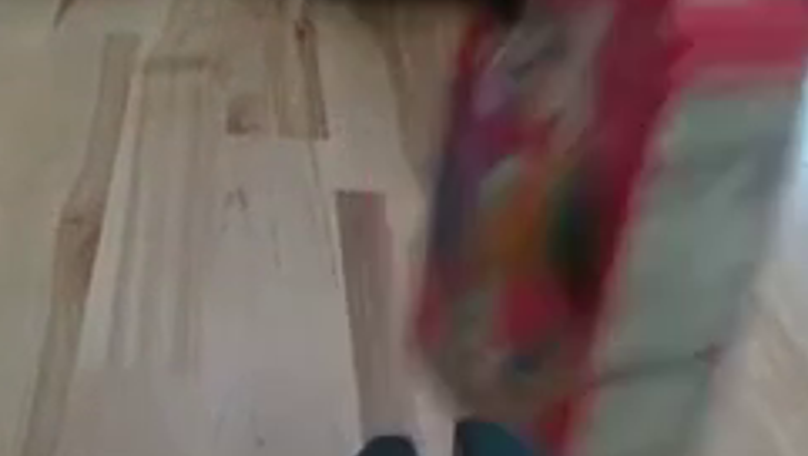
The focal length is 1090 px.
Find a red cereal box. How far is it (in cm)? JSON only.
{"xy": [628, 102], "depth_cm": 19.9}
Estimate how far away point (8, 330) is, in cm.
34.9
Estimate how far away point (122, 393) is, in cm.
33.0
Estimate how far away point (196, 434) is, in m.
0.320
